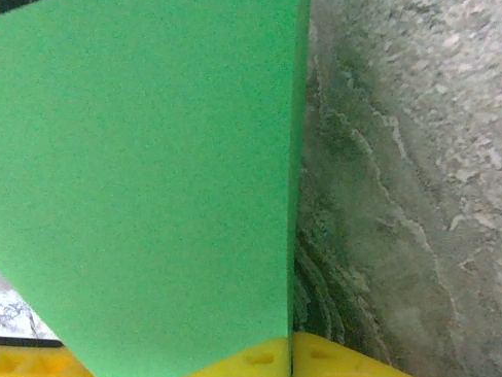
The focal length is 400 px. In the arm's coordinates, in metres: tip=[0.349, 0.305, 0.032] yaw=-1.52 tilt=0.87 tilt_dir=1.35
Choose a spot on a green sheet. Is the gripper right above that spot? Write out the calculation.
Green sheet: pixel (129, 105)
Spot straight below the gripper: (330, 334)
Gap right in the picture ≈ -0.027 m
Gap up in the picture ≈ 0.057 m
Picture right, in the arm's axes = (cos(yaw), sin(yaw)) = (cos(-1.52), sin(-1.52)) = (0.051, -0.999)
Picture up, in the arm's axes = (-sin(yaw), cos(yaw)) = (0.999, 0.051)
Move = gap right × picture right + gap up × picture up = -0.027 × (0.051, -0.999) + 0.057 × (0.999, 0.051) = (0.056, 0.030) m
Goal = tip + move = (0.349, 0.305) + (0.056, 0.030) = (0.405, 0.335) m
Distance to move = √(0.056² + 0.030²) = 0.064 m
Lined up (within 0.02 m)? 0.064 ≥ 0.02, so no
